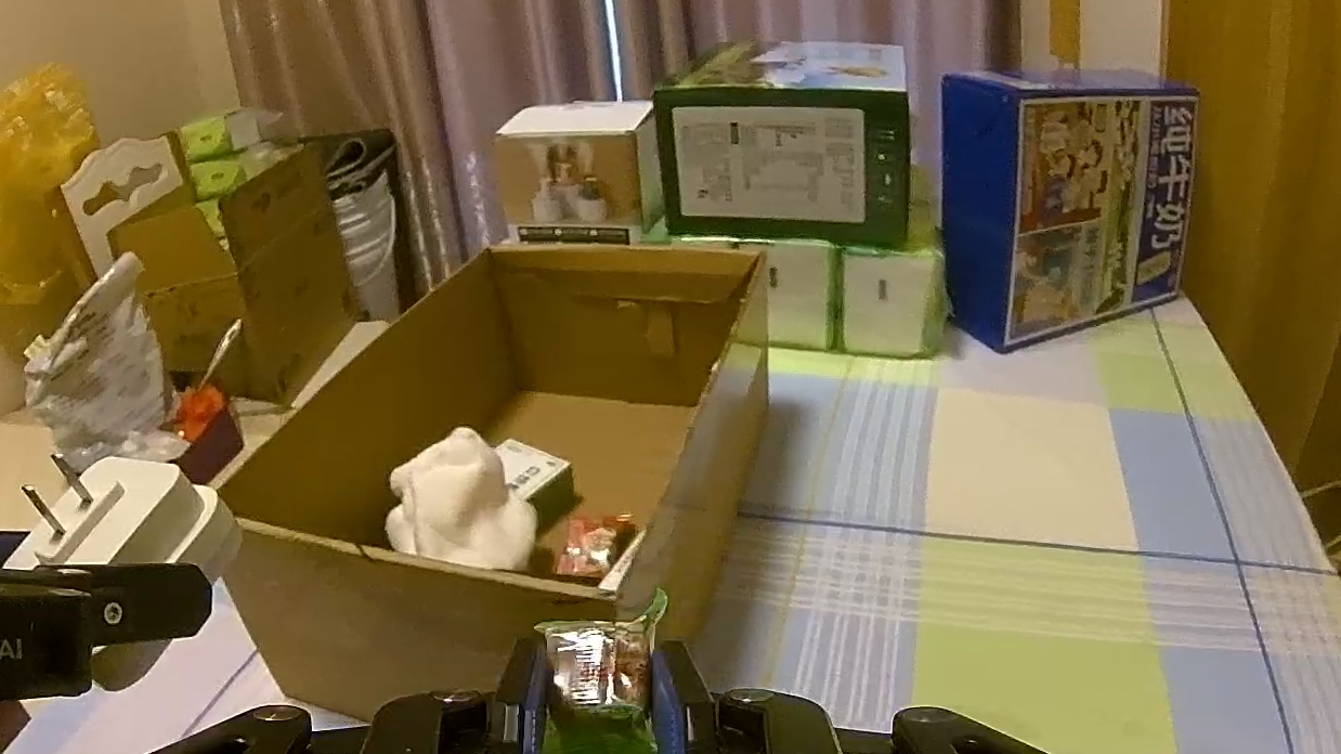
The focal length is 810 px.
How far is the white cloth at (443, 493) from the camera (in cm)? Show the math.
Actual span ≈ 8.4 cm
Edges: (390, 486), (533, 507)
Apparent span = √((533 - 390)² + (507 - 486)²) = 145 px
Depth = focal length · actual span / apparent span = 810 · 8.4 / 145 = 46.9 cm
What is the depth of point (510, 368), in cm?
65.2
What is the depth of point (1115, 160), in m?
0.565
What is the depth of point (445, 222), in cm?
184.0
